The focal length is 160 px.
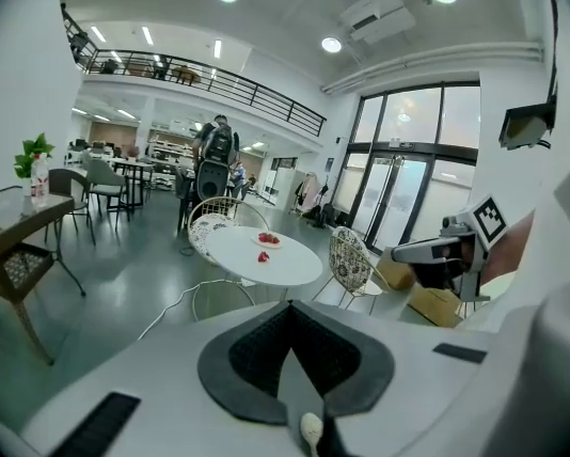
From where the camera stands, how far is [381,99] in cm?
349.1

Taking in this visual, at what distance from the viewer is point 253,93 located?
12.292ft

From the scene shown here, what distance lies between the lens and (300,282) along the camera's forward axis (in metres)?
0.51

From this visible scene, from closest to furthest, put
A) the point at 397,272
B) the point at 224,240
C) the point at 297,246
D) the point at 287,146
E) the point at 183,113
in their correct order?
1. the point at 224,240
2. the point at 297,246
3. the point at 397,272
4. the point at 183,113
5. the point at 287,146

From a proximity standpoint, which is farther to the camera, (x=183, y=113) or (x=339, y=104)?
(x=339, y=104)

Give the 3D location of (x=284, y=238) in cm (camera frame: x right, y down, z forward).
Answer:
(-0.3, 5.6, 88.8)

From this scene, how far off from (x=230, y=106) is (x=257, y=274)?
480.3 cm

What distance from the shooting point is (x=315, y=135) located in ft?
16.46

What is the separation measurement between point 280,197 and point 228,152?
4.02 m

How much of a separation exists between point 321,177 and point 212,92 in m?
4.02

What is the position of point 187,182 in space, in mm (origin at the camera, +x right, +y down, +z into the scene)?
(-1257, -590, 1851)

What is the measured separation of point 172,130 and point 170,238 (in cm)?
363.2

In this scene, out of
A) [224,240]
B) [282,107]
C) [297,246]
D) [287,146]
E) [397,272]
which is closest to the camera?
[224,240]

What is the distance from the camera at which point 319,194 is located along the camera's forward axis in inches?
184.38

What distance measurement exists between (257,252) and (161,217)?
2.45 metres

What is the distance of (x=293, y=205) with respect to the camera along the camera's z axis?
5403 millimetres

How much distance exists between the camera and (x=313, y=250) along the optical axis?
288.5 cm

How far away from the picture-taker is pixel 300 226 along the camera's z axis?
4.19 meters

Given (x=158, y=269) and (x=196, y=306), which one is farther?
(x=158, y=269)

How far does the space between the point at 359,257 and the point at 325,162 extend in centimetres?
475.8

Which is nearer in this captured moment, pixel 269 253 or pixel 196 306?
pixel 269 253

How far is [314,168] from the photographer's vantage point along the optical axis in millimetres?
5271

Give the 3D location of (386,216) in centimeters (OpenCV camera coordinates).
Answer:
(243.7, -28.3, 347.5)
